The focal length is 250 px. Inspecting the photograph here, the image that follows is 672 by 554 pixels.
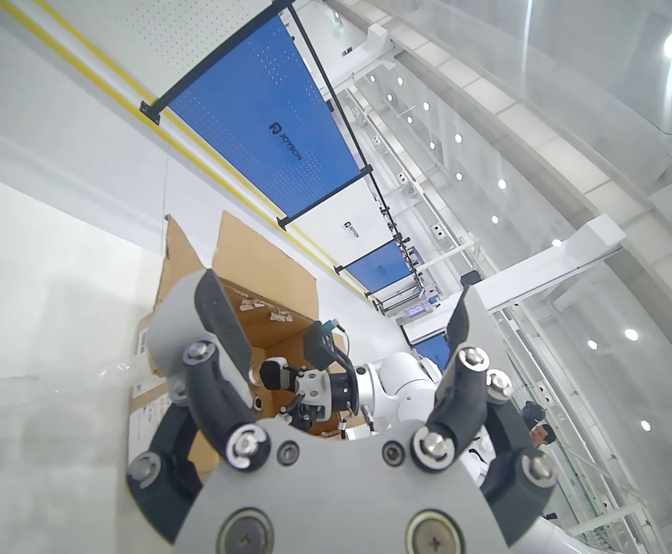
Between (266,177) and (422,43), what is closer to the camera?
(266,177)

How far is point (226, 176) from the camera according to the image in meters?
2.127

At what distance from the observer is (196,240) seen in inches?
58.60

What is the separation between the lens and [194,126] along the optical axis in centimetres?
176.8

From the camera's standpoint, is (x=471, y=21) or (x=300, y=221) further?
(x=471, y=21)

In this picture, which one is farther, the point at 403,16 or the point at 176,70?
the point at 403,16

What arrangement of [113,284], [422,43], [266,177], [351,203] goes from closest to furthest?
[113,284] → [266,177] → [351,203] → [422,43]

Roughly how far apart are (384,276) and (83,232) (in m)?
4.468

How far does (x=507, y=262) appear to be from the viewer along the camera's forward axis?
7822 mm

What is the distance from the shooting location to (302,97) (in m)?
1.834

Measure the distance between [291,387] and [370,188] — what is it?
2688mm

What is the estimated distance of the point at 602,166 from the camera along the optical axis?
5.579 m

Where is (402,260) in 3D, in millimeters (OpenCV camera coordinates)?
(1062, -280, 4400)

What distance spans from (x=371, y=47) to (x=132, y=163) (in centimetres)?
1132.3

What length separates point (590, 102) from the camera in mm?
5416

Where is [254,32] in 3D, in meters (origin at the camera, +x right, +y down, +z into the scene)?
(-0.538, -1.489, 1.434)

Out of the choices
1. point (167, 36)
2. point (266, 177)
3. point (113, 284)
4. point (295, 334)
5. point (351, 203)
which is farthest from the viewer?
point (351, 203)

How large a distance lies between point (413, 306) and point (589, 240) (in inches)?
166.79

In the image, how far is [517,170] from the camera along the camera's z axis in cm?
754.2

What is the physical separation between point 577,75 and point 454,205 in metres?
4.603

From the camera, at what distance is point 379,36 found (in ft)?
28.866

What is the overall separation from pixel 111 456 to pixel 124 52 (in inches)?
81.70

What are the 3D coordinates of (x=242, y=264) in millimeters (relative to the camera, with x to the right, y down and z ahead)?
(-169, -22, 421)
